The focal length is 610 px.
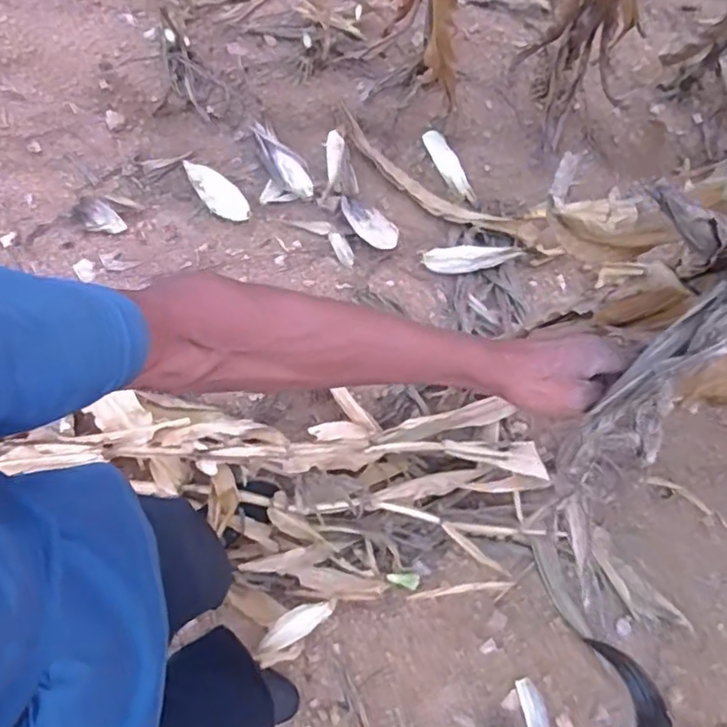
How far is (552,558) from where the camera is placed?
1368 mm

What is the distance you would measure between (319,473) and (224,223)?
2.307ft

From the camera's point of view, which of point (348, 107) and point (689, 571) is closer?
point (689, 571)

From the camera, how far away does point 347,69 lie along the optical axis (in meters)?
1.548

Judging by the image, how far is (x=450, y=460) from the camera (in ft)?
4.472

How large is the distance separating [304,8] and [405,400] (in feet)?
3.444

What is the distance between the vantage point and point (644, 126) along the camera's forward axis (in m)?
1.561

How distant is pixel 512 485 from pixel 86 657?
851 millimetres

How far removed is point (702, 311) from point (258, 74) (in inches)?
54.87

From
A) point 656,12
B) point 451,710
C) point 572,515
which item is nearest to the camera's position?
point 572,515

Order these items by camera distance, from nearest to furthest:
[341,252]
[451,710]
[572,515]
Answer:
[572,515] → [451,710] → [341,252]

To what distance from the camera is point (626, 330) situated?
65.8 centimetres

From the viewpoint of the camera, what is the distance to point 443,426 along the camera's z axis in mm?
1261

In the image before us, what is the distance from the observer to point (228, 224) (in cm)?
156.7

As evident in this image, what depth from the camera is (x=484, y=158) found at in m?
1.612

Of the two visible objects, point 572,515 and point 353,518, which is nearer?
point 572,515

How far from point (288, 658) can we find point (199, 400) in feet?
1.861

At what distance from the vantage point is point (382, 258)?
1519 mm

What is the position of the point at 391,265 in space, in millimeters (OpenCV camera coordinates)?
(69, -246, 1522)

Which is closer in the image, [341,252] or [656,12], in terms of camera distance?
[341,252]

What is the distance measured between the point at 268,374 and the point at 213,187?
1.258 metres

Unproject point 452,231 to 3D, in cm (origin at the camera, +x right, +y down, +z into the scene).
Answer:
(22.6, -33.7, 155.5)

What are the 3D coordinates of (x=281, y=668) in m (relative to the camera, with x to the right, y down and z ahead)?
(-0.168, 0.624, 1.284)
